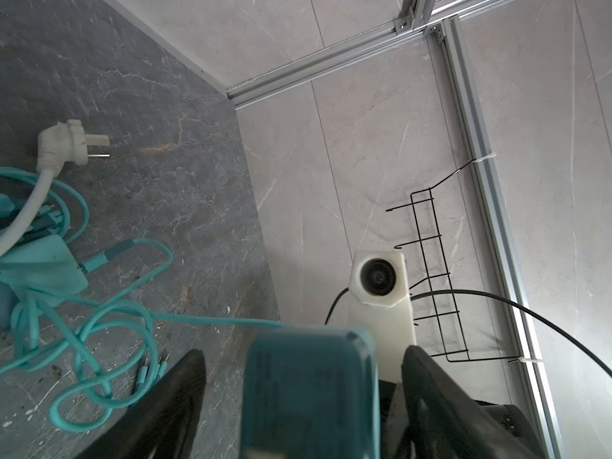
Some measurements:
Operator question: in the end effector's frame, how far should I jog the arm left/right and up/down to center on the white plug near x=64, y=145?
Shift 0.172 meters left and 0.048 meters up.

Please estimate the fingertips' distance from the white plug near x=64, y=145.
I estimate 0.221 meters.

